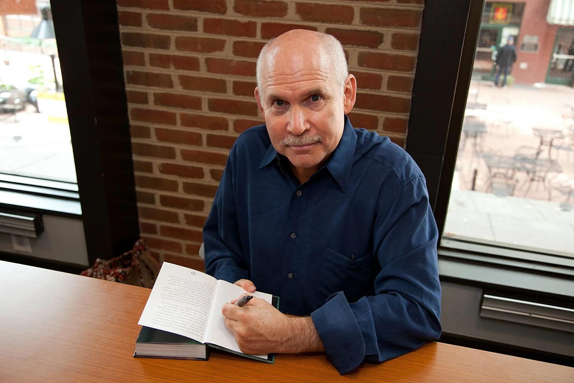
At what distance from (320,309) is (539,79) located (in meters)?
1.40

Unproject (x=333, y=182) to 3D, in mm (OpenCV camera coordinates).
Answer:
(137, -25, 1231)

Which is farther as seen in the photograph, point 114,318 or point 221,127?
point 221,127

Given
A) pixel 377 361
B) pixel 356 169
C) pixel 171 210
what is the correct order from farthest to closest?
pixel 171 210 → pixel 356 169 → pixel 377 361

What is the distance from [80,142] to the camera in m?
2.02

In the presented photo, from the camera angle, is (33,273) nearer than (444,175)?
Yes

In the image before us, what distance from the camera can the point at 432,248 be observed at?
1104mm

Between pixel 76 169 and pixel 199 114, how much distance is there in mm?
684

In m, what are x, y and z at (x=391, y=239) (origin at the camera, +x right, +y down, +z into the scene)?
(0.28, 0.13, 1.13)

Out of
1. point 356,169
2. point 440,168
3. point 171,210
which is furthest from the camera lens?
point 171,210

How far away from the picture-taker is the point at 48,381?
897 mm

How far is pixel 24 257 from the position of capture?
246 cm

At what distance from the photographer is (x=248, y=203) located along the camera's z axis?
1358 mm

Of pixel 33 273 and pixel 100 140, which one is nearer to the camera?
pixel 33 273

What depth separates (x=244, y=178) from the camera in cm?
140

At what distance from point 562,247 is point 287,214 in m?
1.39

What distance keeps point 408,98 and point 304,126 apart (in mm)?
792

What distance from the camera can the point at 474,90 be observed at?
177 cm

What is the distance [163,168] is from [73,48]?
674mm

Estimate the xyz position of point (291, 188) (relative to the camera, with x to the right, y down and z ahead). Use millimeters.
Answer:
(13, -10, 1289)

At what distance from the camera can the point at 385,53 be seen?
172 cm

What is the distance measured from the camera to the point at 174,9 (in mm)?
1883

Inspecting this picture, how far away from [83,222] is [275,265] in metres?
1.38
